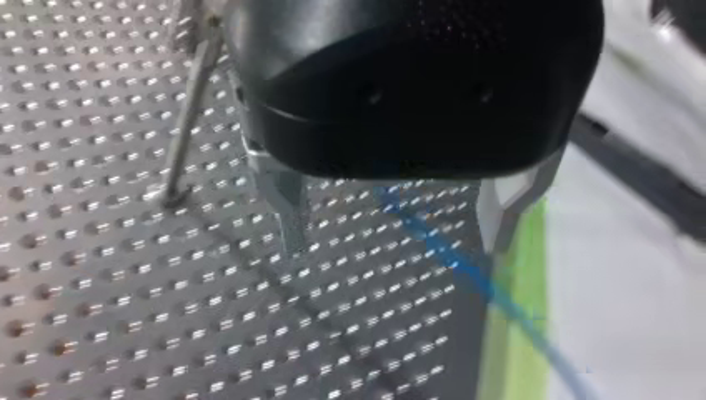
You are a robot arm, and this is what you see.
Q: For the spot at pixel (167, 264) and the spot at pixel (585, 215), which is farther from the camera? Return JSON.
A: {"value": "spot at pixel (585, 215)"}
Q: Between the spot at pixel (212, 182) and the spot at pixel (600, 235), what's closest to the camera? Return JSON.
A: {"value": "spot at pixel (212, 182)"}
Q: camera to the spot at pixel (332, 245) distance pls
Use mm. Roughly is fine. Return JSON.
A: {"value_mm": 326}
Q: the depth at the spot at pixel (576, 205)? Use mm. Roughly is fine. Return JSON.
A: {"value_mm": 471}
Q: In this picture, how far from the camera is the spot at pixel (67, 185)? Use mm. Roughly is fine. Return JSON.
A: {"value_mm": 271}
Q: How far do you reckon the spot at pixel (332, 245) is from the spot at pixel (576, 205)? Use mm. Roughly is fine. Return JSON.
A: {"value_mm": 265}
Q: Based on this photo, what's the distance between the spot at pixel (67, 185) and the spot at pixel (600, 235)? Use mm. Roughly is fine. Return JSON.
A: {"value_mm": 424}
